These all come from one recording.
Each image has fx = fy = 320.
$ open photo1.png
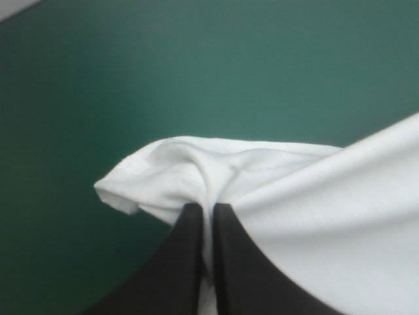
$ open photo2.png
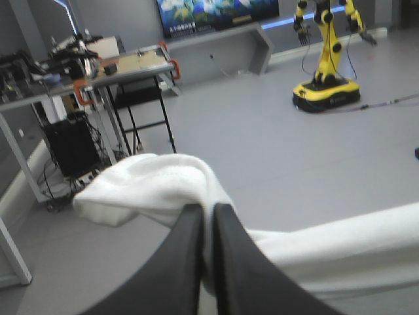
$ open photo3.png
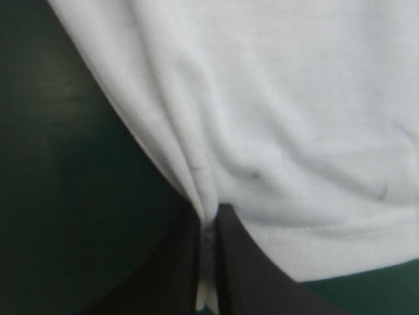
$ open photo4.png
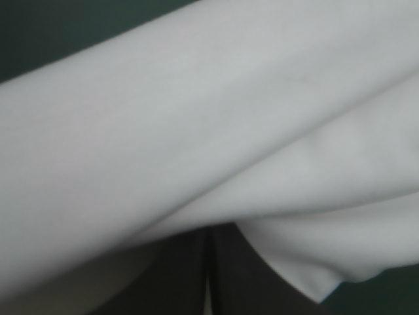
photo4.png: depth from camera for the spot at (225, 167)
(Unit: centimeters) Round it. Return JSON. {"estimate_cm": 8}
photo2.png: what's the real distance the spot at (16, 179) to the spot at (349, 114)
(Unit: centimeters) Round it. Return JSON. {"estimate_cm": 373}
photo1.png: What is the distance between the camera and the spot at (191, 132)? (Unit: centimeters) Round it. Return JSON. {"estimate_cm": 24}
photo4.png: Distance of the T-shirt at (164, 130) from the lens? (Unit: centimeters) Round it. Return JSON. {"estimate_cm": 7}
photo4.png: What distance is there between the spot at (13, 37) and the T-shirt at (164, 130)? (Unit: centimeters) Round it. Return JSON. {"estimate_cm": 6}
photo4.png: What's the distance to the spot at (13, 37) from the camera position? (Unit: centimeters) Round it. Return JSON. {"estimate_cm": 10}
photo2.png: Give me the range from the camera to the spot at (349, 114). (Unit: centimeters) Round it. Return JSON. {"estimate_cm": 364}
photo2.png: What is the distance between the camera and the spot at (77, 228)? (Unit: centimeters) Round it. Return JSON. {"estimate_cm": 278}
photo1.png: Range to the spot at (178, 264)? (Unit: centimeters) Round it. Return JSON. {"estimate_cm": 8}
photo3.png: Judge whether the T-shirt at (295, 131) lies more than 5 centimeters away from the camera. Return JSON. {"estimate": true}
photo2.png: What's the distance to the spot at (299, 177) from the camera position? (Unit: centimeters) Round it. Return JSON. {"estimate_cm": 276}
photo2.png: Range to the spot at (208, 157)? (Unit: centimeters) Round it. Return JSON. {"estimate_cm": 334}
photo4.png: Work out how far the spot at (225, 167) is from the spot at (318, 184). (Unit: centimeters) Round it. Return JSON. {"estimate_cm": 3}
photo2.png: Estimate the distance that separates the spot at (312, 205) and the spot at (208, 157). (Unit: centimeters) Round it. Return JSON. {"estimate_cm": 123}
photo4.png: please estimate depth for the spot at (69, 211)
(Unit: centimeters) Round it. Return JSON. {"estimate_cm": 7}
